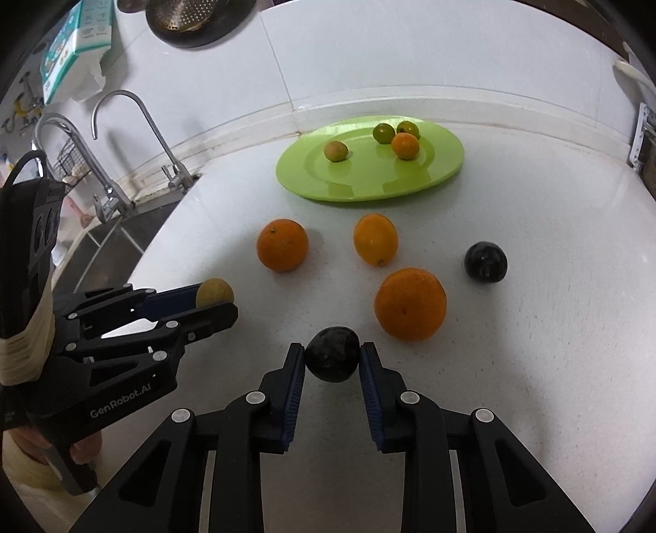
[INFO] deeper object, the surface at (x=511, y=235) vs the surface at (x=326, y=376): surface at (x=511, y=235)
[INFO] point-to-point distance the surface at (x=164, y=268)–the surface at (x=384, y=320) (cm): 25.3
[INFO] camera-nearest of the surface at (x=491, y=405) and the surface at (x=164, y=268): surface at (x=491, y=405)
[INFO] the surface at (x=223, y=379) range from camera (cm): 15.3
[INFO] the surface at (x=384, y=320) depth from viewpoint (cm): 13.0
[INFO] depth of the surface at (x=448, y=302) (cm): 15.0
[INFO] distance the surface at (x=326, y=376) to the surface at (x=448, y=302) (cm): 9.2
